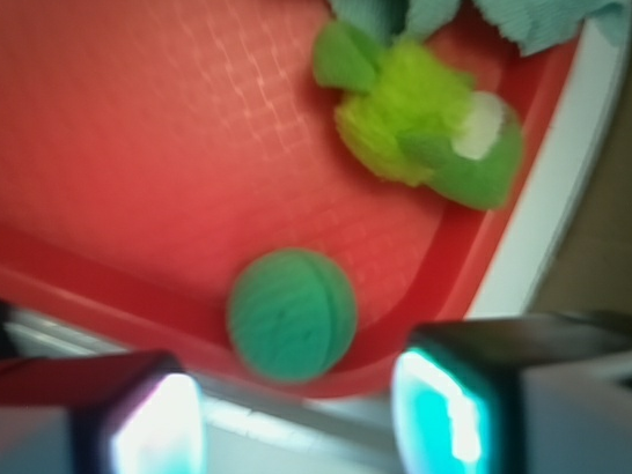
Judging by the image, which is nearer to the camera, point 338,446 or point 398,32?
point 398,32

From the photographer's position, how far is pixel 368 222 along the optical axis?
14.6 cm

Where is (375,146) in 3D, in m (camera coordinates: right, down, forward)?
(0.018, -0.027, 0.115)

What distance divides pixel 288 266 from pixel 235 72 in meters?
0.07

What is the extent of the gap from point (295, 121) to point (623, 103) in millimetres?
143

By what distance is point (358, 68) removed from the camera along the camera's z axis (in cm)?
10.8

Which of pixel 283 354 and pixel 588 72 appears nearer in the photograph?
pixel 283 354

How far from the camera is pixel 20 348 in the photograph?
0.12 meters

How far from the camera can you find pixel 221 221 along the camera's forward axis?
135 millimetres

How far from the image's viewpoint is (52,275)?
113 millimetres

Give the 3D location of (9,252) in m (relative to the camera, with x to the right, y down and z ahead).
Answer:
(-0.097, 0.005, 0.112)

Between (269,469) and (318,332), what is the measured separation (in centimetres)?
8.5

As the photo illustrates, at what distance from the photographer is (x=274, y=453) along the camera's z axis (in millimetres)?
155

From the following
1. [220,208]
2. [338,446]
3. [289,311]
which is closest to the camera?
[289,311]

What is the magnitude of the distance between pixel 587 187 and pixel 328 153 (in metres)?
0.12

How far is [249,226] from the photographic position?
0.14 metres

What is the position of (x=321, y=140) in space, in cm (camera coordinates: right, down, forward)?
(0.2, -3.5, 13.8)

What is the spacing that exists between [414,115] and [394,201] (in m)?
0.04

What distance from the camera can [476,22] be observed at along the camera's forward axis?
0.14m

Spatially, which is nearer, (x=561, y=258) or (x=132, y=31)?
(x=132, y=31)

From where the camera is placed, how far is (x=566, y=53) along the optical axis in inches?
5.22

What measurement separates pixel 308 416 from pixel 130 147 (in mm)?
122

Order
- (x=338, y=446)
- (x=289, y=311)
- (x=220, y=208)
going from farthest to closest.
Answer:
(x=338, y=446) > (x=220, y=208) > (x=289, y=311)
